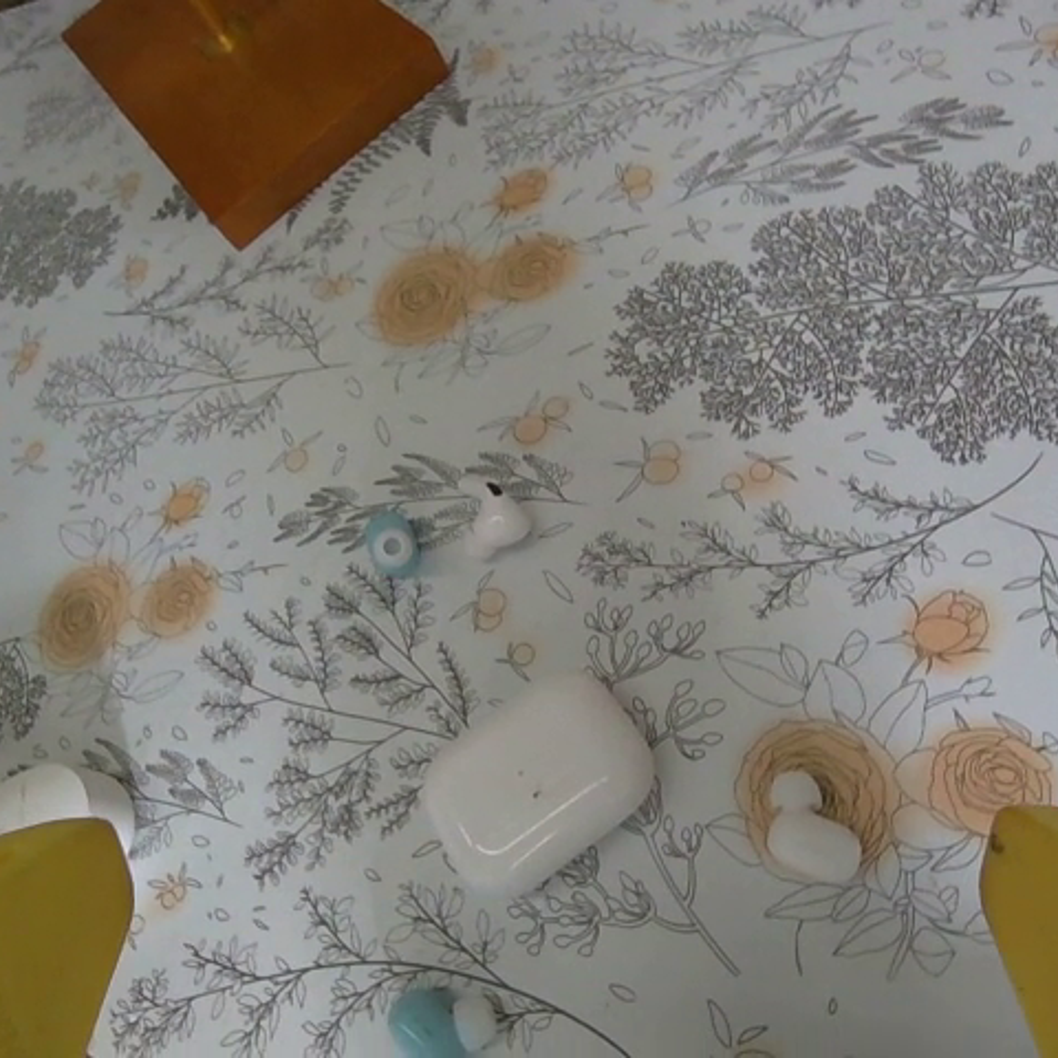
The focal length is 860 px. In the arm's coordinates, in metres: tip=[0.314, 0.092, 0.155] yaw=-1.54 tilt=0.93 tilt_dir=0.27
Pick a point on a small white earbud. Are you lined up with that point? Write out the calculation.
Small white earbud: at (807, 843)
Going straight down, the gripper lands at: (729, 906)
Gap right in the picture ≈ 0.021 m
Gap up in the picture ≈ 0.012 m
Picture right, in the arm's axes = (cos(yaw), sin(yaw)) = (cos(-1.54), sin(-1.54)) = (0.031, -1.000)
Picture up, in the arm's axes = (-sin(yaw), cos(yaw)) = (1.000, 0.031)
Move = gap right * picture right + gap up * picture up = 0.021 * (0.031, -1.000) + 0.012 * (1.000, 0.031) = (0.013, -0.021) m
Goal = tip + move = (0.314, 0.092) + (0.013, -0.021) = (0.327, 0.071) m
Distance to move = sqrt(0.013^2 + (-0.021)^2) = 0.025 m
Lined up (within 0.02 m)? 0.025 >= 0.02, so no
